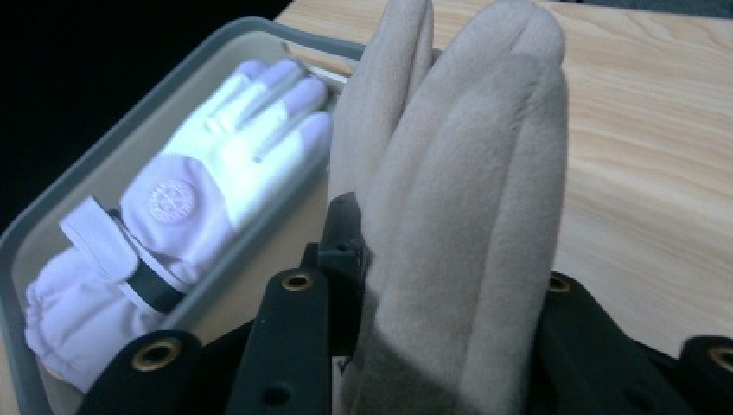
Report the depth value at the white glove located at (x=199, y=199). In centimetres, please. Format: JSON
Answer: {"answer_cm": 24.5}
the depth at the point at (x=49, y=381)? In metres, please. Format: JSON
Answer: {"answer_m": 0.201}
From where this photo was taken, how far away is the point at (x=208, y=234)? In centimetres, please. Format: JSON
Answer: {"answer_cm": 24.0}
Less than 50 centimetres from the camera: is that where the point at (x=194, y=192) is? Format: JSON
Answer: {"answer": true}
